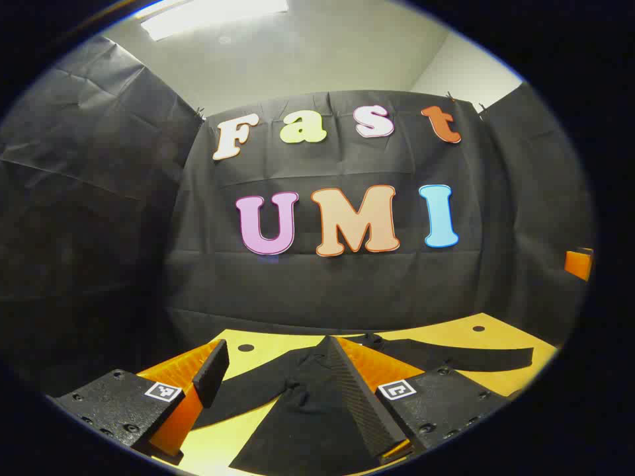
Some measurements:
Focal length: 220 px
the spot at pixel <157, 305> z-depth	718 millimeters.
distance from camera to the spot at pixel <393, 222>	814 millimeters.
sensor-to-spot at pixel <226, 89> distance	993 millimeters.
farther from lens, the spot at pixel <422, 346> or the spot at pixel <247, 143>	The spot at pixel <247, 143>.
